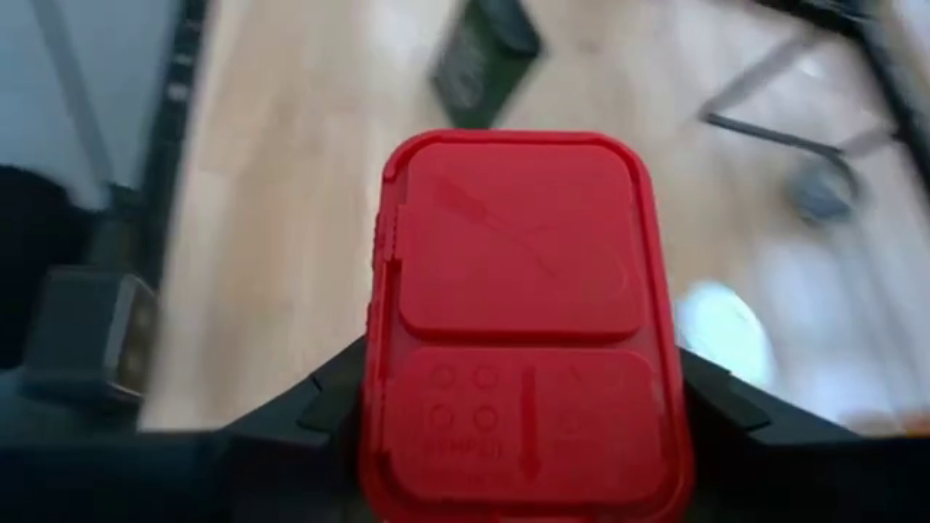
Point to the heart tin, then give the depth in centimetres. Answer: This photo doesn't show any heart tin.
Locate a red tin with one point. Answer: 520,320
